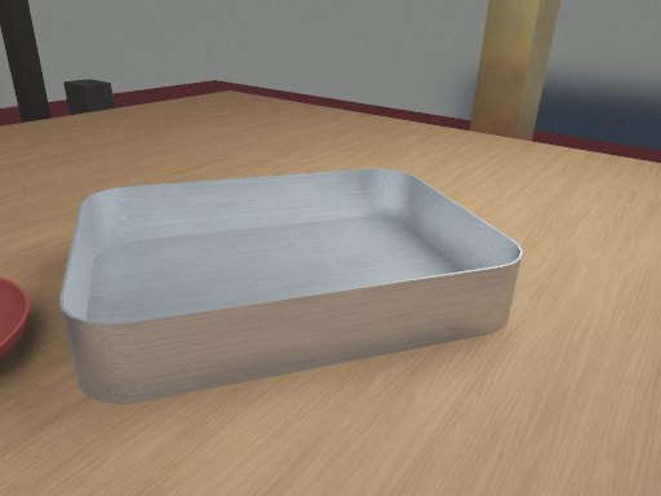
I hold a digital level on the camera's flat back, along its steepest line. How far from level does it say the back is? 64 deg
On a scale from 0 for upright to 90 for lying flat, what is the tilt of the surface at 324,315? 0 deg
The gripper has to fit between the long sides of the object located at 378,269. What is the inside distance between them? 24.0 centimetres
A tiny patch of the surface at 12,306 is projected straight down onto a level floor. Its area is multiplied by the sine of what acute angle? 40 deg
